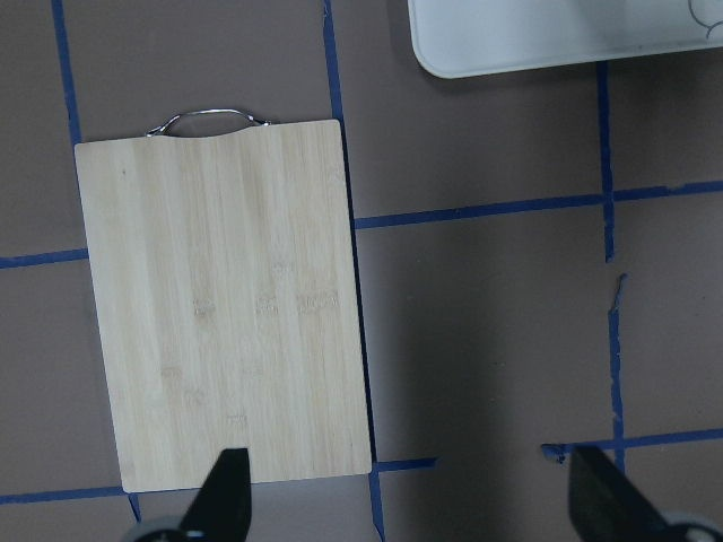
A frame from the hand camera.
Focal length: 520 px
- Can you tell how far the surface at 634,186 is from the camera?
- 0.477 m
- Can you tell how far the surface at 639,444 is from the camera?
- 0.507 m
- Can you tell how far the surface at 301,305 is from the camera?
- 0.487 m
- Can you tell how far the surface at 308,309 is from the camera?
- 0.487 m
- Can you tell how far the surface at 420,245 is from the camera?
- 0.487 m
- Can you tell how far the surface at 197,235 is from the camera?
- 0.480 m
